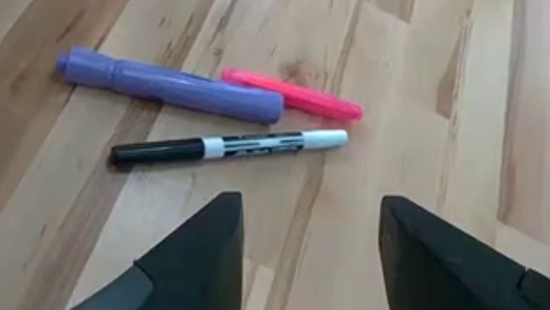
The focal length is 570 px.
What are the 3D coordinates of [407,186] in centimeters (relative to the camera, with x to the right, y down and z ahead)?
(8.1, 1.9, 35.1)

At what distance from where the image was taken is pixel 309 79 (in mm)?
354

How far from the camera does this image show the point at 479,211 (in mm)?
364

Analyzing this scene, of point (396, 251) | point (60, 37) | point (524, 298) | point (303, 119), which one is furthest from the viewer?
point (303, 119)

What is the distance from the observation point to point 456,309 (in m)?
0.076

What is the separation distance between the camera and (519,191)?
1.263 ft

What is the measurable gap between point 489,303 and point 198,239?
0.131 feet

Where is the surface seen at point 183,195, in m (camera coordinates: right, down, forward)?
(-0.047, 0.020, 0.293)

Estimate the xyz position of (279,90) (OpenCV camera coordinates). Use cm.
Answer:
(0.3, -3.8, 33.0)

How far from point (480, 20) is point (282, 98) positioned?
20.4 centimetres

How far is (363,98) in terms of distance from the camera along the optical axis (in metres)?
0.364

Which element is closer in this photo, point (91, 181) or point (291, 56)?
point (91, 181)

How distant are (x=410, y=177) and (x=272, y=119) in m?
0.098

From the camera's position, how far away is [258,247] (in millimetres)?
299

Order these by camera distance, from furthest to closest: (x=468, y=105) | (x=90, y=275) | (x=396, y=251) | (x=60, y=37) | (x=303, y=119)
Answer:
(x=468, y=105), (x=303, y=119), (x=60, y=37), (x=90, y=275), (x=396, y=251)

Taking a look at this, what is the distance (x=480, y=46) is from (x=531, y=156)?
0.300 feet

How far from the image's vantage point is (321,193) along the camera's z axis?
325 mm

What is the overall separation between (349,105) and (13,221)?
0.196 metres

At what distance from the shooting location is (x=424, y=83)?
0.391 metres

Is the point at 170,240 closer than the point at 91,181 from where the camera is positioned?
Yes

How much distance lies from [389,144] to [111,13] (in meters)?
0.185

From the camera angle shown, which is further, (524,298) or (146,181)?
(146,181)

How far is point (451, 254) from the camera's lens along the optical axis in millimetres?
81
